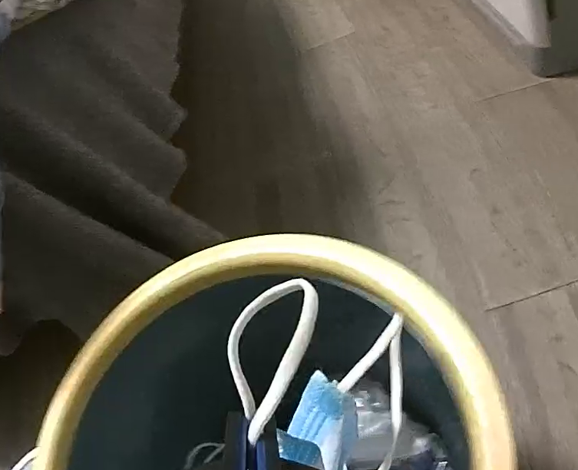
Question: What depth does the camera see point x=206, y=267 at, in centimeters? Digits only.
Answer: 26

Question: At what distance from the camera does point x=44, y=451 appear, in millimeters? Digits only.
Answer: 236

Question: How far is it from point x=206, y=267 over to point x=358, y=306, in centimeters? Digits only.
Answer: 9

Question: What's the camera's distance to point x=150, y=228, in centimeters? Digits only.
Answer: 43

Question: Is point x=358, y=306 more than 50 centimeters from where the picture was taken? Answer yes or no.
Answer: no

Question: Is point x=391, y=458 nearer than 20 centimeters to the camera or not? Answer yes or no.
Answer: no

